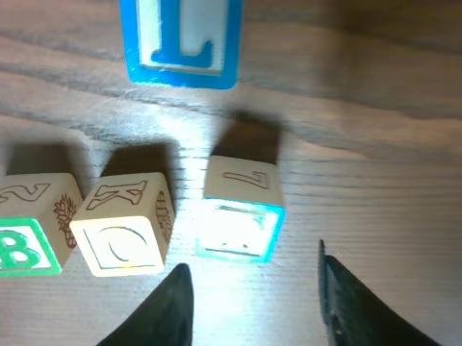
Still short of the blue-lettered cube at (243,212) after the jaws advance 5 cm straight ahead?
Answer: no
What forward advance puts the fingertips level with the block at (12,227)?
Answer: To be level with the block at (12,227), the gripper must still advance 2 cm.
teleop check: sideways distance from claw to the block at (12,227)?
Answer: The arm's lateral step to align the jaws with the block at (12,227) is 8 cm to the left.
